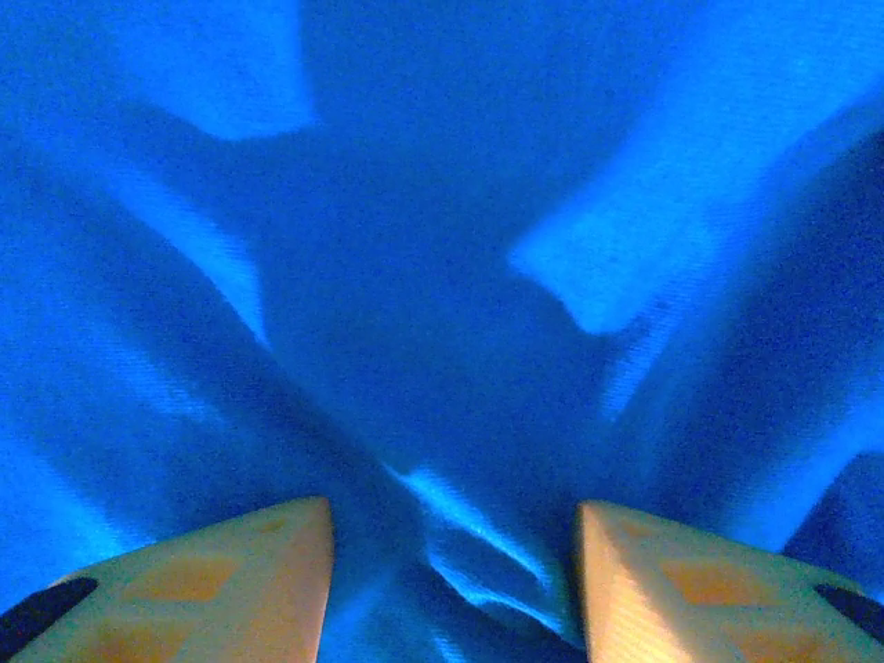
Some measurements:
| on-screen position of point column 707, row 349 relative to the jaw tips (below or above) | above |
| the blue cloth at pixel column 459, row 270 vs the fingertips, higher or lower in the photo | higher |
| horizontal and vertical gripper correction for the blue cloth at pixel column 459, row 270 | right 1 millimeter / up 42 millimeters |
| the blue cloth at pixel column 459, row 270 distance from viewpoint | 88 millimeters |
